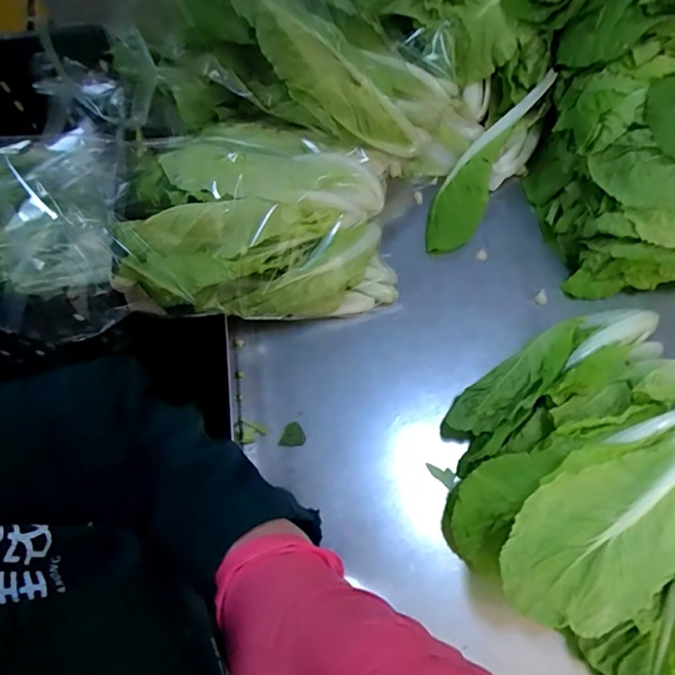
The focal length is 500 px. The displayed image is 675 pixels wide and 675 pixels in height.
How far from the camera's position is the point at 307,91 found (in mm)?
588

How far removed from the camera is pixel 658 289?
66.6cm

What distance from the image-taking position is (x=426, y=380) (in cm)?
60.0

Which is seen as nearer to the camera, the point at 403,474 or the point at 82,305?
the point at 82,305

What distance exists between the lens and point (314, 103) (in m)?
0.60

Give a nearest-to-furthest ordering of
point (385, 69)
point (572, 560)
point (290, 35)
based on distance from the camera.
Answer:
1. point (572, 560)
2. point (290, 35)
3. point (385, 69)

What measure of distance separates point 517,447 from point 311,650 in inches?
15.74

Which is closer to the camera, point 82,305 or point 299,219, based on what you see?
point 82,305

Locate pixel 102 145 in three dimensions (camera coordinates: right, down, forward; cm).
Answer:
(-24.4, -20.0, 52.2)

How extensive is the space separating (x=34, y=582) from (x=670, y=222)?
688 millimetres

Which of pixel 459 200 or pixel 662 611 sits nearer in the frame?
pixel 662 611

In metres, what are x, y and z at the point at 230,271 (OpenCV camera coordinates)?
(-0.114, -0.070, 0.536)

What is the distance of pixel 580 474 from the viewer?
19.44 inches

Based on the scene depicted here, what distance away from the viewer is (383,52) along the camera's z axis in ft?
2.16

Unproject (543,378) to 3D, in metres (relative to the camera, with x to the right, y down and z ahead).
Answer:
(0.222, 0.045, 0.541)

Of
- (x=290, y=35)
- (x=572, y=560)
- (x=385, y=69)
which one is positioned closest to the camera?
(x=572, y=560)

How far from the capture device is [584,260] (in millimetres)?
644

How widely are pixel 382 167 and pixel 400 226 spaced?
8.4 cm

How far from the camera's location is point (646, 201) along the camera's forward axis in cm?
60.2

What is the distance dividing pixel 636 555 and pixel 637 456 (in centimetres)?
9.2

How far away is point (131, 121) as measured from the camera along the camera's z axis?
52.8 centimetres

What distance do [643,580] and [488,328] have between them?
303 mm

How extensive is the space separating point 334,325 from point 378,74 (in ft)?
1.04
